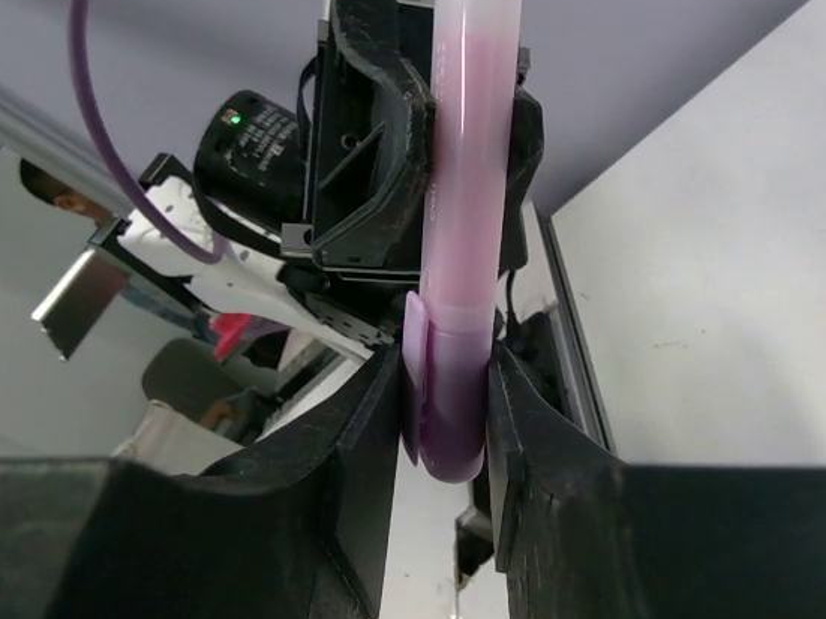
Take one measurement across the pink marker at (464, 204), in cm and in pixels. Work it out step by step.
Real size ≈ 1.6 cm
Opposite edges: (426, 201), (502, 207)
Size in the image = sqrt((502 - 426)^2 + (207 - 201)^2) = 76 px
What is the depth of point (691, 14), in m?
0.590
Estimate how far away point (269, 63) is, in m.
0.592
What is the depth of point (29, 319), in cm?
231.0
